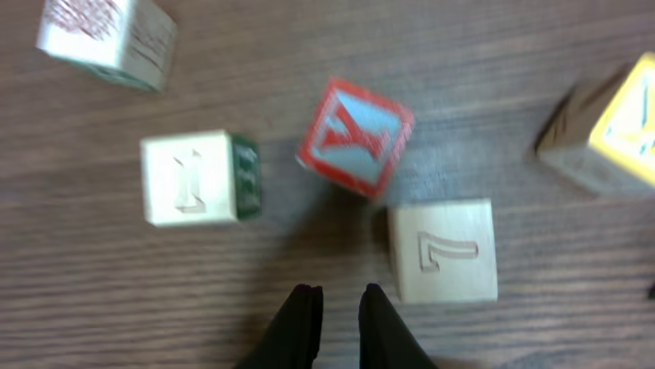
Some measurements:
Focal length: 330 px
### hey which is further back, the spot at (63, 304) or the spot at (515, 168)
The spot at (63, 304).

### depth from camera for the spot at (517, 269)
Measure in cm. No need to be exact.
13 cm.

### distance camera the spot at (547, 319)
Measure in cm. No need to be exact.
13 cm.

### If you measured straight from the spot at (515, 168) to the spot at (574, 338) with a ruler, what would you get, in cm? No need to be exact.
7 cm.

### Is the gap between the camera and the spot at (157, 41) smaller than 20 cm? (Y/N)
Y.

### Need depth of the spot at (574, 338) from the camera. Measure in cm. No need to be exact.
12 cm.

### What is the depth value of the spot at (512, 129), in cm? No need to be exact.
13 cm.

### What's the distance between the spot at (517, 269) and the spot at (157, 41), in cm? No need to be exact.
17 cm.

